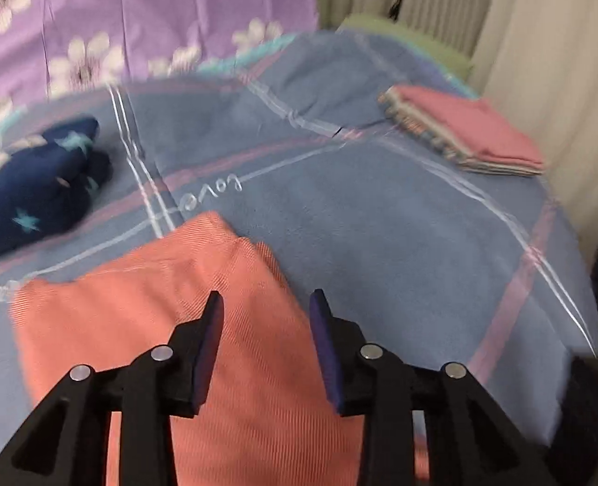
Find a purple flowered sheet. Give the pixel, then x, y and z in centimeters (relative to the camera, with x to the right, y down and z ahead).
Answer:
(124,10), at (-48.9, -67.4, 50.7)

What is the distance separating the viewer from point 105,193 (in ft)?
0.879

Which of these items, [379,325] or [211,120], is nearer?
[379,325]

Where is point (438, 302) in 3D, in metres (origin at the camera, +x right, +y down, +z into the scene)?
(0.119, 0.051, 0.220)

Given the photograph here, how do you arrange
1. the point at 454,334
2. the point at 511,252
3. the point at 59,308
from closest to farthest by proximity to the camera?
1. the point at 59,308
2. the point at 454,334
3. the point at 511,252

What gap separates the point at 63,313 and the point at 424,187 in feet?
1.210

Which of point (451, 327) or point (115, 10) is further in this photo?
point (115, 10)

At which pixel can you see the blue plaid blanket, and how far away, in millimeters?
(389, 225), 263 millimeters

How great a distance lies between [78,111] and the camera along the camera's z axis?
0.356 m

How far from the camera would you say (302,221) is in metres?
0.253

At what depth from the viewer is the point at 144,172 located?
28.9 cm

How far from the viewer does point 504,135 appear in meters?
0.380

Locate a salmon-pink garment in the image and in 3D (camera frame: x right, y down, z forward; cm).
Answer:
(161,315), at (-9.0, 4.9, 17.1)

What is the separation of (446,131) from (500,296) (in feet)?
0.853

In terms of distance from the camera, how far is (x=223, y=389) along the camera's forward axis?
15.1 cm

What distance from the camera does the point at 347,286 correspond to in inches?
8.66

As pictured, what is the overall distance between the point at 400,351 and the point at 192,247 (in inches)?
6.96

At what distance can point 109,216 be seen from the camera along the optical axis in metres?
0.234

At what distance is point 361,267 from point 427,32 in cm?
108.9

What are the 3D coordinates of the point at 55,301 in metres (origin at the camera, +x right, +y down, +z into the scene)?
(-0.184, 0.049, 0.158)
